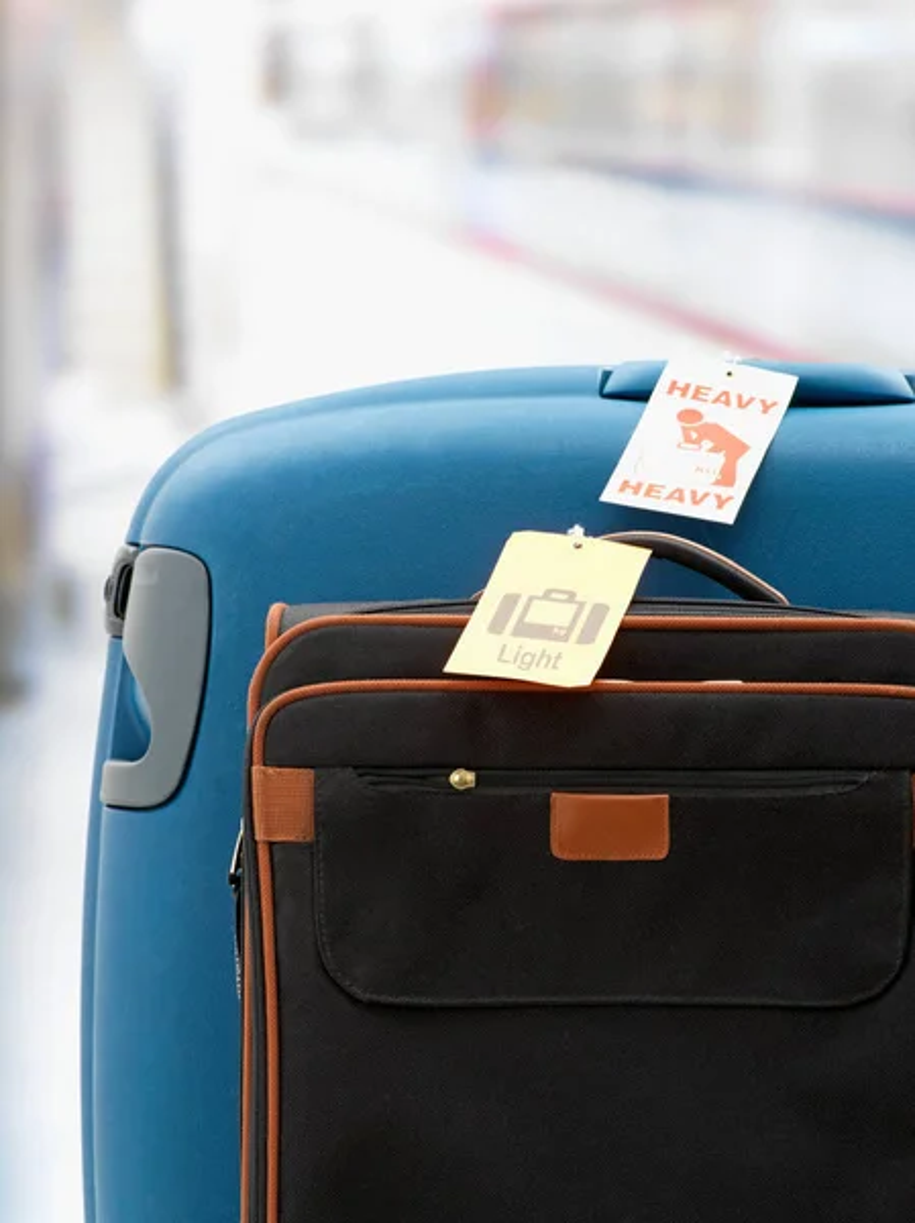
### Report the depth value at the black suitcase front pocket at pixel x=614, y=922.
Estimated at 138.1 centimetres.

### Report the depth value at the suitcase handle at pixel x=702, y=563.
Estimated at 144.9 centimetres.

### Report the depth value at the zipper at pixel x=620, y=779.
Estimated at 138.3 centimetres.

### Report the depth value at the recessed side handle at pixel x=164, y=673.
Estimated at 152.4 centimetres.

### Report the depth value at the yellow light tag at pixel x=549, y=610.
Estimated at 139.6 centimetres.

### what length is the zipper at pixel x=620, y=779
About 23.4 centimetres, I think.

